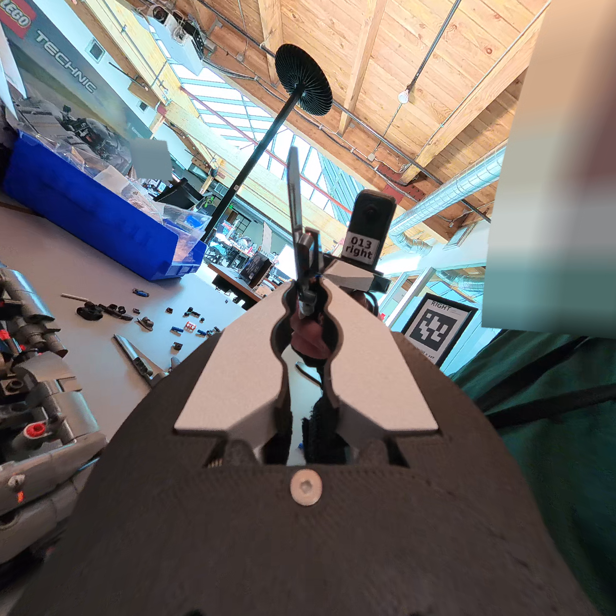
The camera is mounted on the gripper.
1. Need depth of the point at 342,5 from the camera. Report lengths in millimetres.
~2635 millimetres
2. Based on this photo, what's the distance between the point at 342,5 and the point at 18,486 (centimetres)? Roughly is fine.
~407 centimetres
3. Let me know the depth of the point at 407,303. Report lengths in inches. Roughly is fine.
~175 inches
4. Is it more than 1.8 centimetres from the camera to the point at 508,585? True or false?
True
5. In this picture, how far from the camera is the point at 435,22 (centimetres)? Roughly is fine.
~226 centimetres
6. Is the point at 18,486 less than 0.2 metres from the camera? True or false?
True
